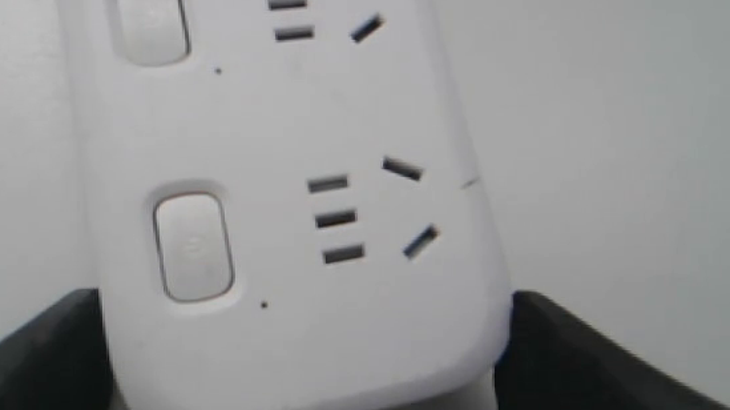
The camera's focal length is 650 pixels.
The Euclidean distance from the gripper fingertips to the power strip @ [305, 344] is 2.7 centimeters.
